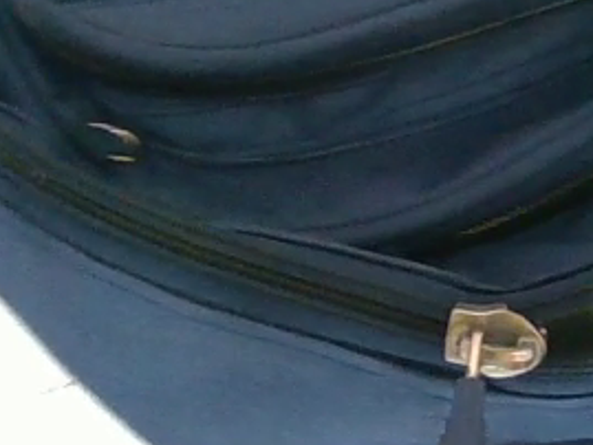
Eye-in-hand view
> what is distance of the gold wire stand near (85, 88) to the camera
Not found
